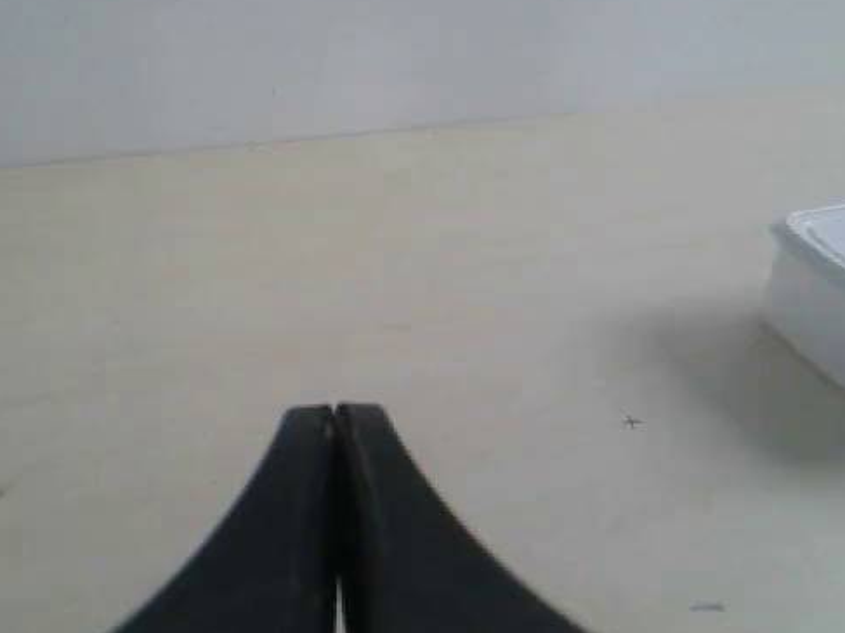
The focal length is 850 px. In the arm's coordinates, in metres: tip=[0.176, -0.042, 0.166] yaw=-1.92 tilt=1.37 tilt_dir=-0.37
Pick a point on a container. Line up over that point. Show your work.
Container: at (835, 299)
Going straight down, the gripper lands: below the image
Gap right in the image ≈ 0.283 m
Gap up in the image ≈ 0.286 m
Image right, in the arm's axes = (cos(yaw), sin(yaw)) = (cos(-1.92), sin(-1.92)) = (-0.342, -0.940)
Image up, in the arm's axes = (-sin(yaw), cos(yaw)) = (0.940, -0.342)
Move = gap right · image right + gap up · image up = 0.283 · (-0.342, -0.940) + 0.286 · (0.940, -0.342) = (0.172, -0.364) m
Goal = tip + move = (0.176, -0.042) + (0.172, -0.364) = (0.348, -0.406) m
Length of the move = √(0.172² + (-0.364)²) = 0.403 m
Lined up to begin with (within 0.02 m)? 0.403 ≥ 0.02, so no
